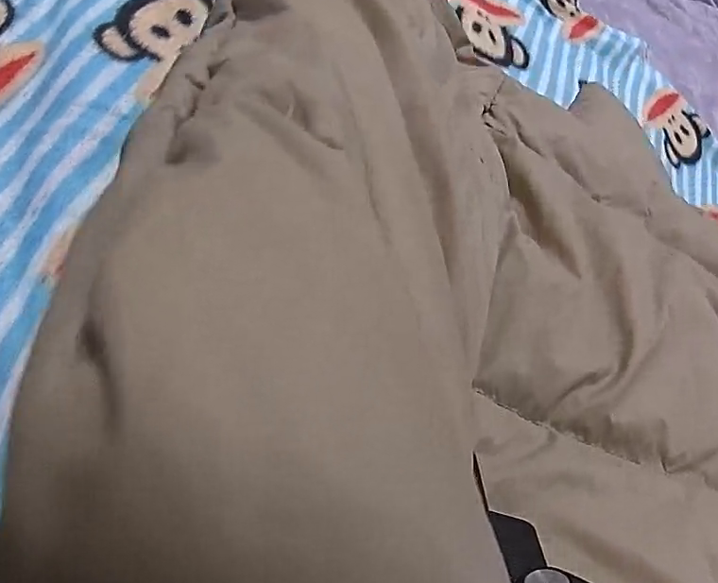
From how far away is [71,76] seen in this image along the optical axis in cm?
21.5

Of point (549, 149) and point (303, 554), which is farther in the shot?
point (549, 149)

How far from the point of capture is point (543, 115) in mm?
221

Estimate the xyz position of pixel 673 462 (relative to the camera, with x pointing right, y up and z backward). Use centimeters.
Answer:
(10.0, -5.4, -16.2)

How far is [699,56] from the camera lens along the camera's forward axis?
0.59m

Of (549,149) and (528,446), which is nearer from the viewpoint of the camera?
(528,446)

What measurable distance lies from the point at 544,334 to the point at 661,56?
0.52m

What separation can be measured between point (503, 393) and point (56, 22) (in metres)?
0.24

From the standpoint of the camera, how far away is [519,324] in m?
0.16

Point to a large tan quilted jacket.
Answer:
[305, 290]

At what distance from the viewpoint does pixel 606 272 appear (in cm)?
18.3

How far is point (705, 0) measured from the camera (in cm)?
74.2

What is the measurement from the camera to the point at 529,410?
159 mm

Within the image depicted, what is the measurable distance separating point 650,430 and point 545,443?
0.04m

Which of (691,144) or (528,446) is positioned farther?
(691,144)

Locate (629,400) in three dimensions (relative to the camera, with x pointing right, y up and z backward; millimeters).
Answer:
(82, -32, -161)

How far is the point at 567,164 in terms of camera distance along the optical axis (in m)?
0.21

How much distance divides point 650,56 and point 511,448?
52.7cm
